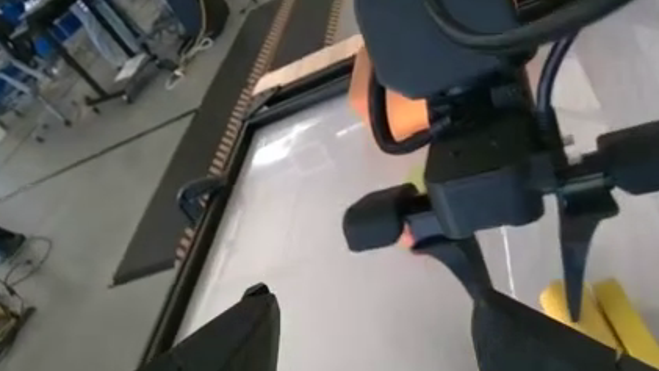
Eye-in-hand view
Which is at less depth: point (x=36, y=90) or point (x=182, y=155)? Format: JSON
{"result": "point (x=182, y=155)"}
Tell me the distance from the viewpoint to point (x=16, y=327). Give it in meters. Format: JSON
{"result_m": 2.55}
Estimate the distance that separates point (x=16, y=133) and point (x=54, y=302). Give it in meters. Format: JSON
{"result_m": 3.42}
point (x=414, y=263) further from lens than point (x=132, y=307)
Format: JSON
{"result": false}
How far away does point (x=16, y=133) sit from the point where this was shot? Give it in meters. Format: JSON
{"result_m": 5.19}
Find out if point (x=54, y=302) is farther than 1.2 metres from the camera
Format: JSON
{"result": true}
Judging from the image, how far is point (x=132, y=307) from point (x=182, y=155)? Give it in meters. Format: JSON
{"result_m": 1.06}
